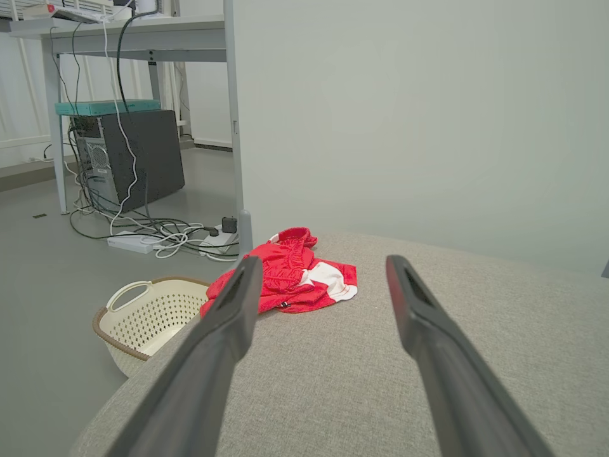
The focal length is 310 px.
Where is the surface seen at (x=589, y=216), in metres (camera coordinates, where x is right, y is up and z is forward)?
(0.635, 0.028, 0.629)

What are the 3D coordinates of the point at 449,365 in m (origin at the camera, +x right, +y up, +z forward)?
(0.031, -0.030, 0.063)

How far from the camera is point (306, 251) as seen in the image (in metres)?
0.44

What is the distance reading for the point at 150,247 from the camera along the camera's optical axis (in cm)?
135.7

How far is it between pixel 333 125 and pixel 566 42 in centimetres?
51.1

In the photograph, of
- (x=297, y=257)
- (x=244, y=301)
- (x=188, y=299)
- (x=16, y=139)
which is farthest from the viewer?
(x=16, y=139)

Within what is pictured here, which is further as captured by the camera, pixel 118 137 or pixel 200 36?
pixel 118 137

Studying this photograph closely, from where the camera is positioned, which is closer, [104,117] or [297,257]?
[297,257]

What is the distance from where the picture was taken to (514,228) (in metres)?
0.70

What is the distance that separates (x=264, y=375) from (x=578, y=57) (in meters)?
0.79

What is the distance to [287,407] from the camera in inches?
9.52

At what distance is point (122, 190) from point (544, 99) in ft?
5.70

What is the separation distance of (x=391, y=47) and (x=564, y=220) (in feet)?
1.83

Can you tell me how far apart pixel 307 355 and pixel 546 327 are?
0.26 m

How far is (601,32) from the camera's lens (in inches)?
20.75

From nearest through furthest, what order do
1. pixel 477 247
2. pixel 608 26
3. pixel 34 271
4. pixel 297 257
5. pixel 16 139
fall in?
1. pixel 297 257
2. pixel 608 26
3. pixel 477 247
4. pixel 34 271
5. pixel 16 139

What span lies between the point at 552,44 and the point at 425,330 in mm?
778

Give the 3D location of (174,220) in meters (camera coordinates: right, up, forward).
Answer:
(-0.645, 0.038, 1.618)

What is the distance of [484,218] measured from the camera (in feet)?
2.38

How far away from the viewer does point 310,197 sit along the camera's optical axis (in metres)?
0.91

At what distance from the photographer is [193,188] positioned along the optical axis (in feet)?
7.16

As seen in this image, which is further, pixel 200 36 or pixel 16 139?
pixel 16 139

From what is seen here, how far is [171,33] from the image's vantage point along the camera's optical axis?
961mm
